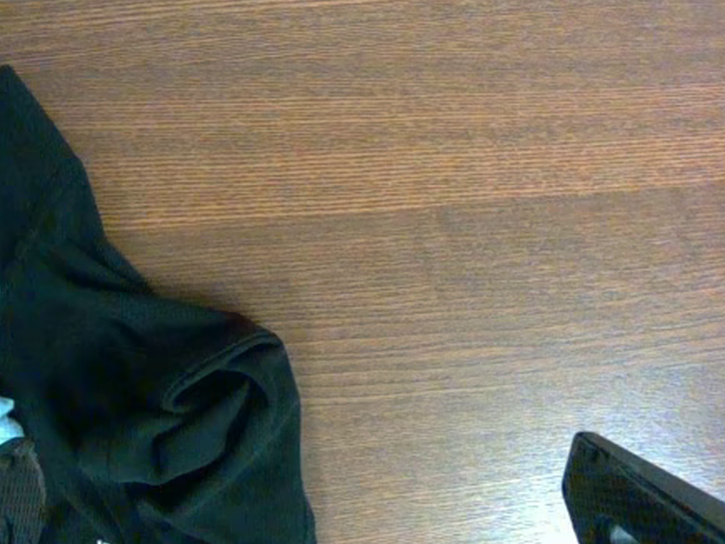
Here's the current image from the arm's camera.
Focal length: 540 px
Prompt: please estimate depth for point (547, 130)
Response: Around 325 millimetres

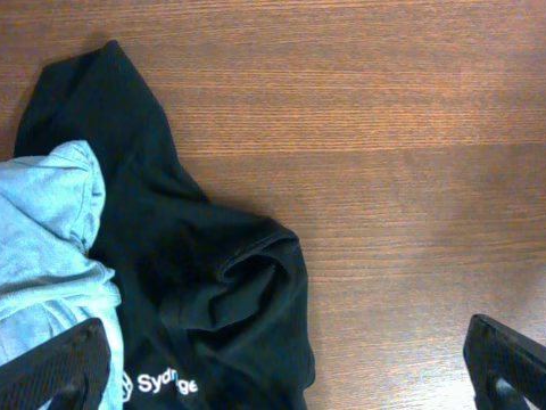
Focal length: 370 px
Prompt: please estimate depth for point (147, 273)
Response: Around 269 millimetres

